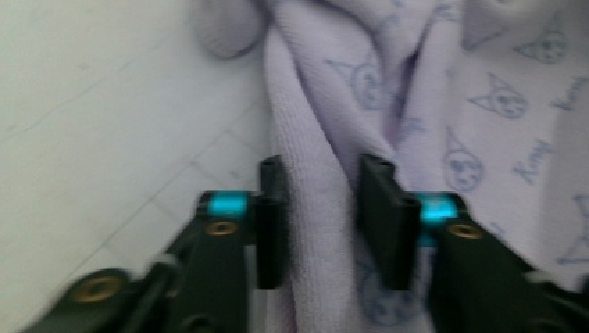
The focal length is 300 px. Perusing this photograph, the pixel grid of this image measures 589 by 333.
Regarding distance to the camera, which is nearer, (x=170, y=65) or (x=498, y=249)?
(x=498, y=249)

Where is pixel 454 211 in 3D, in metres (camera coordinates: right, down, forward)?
(0.040, 0.012, 0.075)

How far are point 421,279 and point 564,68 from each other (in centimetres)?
14.4

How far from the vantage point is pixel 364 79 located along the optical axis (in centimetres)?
10.8

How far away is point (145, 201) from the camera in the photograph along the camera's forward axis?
0.106 m

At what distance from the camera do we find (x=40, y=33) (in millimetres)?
141

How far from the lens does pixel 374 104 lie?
0.358 feet

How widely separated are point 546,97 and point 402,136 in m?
0.086

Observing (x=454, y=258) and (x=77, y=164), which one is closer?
(x=454, y=258)

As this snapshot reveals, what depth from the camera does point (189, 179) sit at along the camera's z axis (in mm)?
112

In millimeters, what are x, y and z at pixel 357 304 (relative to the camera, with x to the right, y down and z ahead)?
(17, 38, 81)

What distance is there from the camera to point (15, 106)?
120mm

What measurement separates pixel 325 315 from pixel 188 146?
80 millimetres

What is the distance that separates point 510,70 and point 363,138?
0.105 metres

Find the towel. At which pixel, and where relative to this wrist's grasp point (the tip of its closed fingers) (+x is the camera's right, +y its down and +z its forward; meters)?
[485, 104], offset (0.074, -0.033, 0.019)

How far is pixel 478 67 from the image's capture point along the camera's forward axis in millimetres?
145

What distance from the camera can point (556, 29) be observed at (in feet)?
0.496

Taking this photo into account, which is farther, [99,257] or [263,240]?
[99,257]
